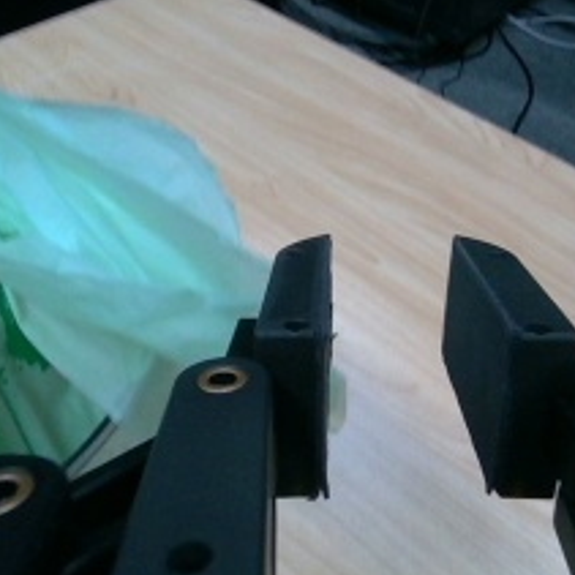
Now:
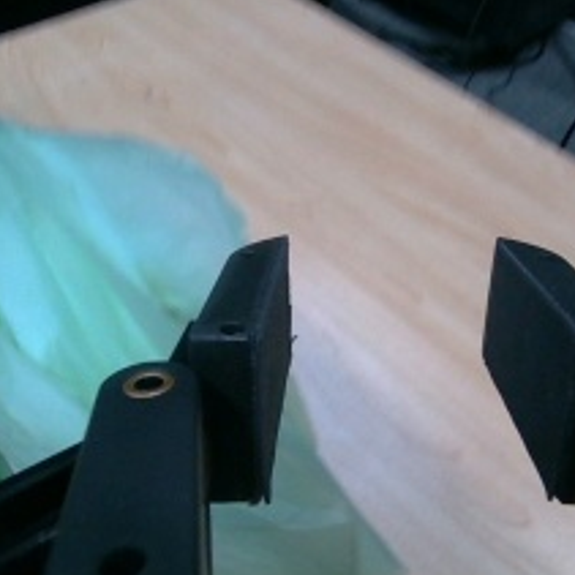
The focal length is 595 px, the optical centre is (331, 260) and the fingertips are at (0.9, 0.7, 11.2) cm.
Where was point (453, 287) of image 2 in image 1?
[406, 249]
